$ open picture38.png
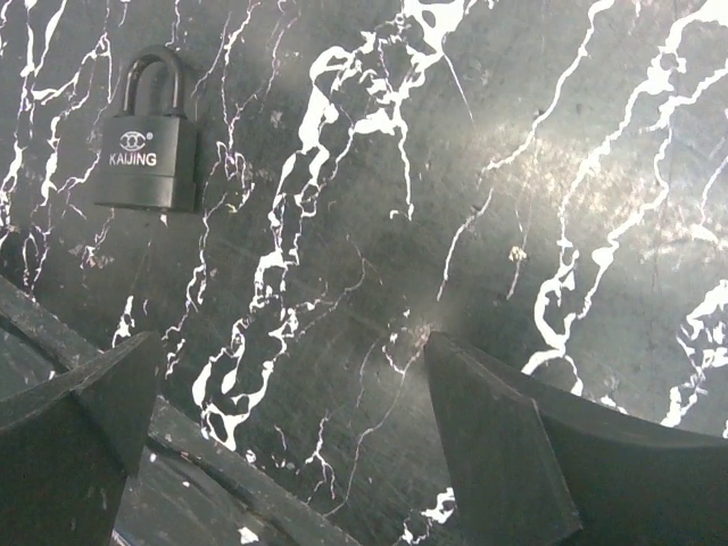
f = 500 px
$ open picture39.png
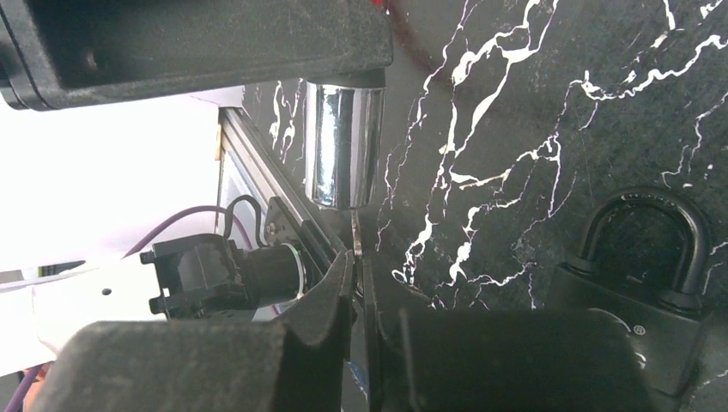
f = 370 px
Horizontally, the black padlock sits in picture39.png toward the right.
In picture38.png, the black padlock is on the left.
